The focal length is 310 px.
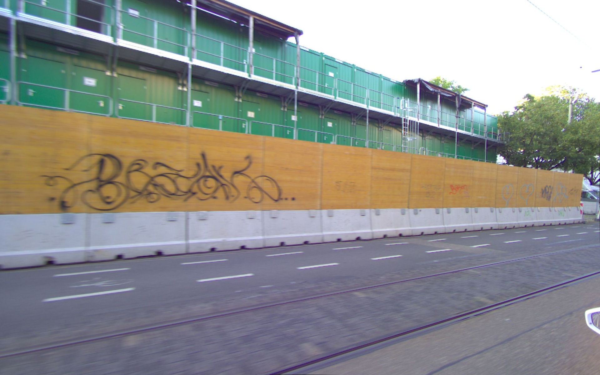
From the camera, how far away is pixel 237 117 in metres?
14.0

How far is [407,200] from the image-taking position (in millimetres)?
11791

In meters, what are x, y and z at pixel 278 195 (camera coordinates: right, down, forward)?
(-0.68, 0.15, 8.98)

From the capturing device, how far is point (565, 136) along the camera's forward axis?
80.3 ft

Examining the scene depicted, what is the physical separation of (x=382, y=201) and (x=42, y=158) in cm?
953

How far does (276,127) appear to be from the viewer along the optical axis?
15.3 metres

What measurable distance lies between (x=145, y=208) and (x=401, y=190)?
8.61 metres

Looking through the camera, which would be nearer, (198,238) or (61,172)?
(61,172)

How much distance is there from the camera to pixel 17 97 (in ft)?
31.4

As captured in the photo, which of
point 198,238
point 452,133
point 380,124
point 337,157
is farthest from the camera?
point 452,133

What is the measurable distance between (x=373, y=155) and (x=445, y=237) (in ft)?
12.4

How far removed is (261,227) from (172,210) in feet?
7.76

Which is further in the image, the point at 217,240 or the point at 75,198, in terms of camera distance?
the point at 217,240

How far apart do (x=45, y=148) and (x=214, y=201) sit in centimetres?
357

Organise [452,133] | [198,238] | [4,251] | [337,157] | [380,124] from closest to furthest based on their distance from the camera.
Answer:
[4,251] → [198,238] → [337,157] → [380,124] → [452,133]

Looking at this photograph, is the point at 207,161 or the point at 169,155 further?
the point at 207,161

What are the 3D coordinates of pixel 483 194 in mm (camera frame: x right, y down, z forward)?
(8478, 211, 14409)

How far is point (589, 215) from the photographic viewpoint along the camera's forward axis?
21.9 metres

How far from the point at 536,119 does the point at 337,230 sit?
27.4m

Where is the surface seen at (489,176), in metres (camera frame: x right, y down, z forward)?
(8.84, -0.61, 14.56)

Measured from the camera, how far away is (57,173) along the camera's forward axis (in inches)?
247

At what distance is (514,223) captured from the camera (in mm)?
15673

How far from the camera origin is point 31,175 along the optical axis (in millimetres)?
6073
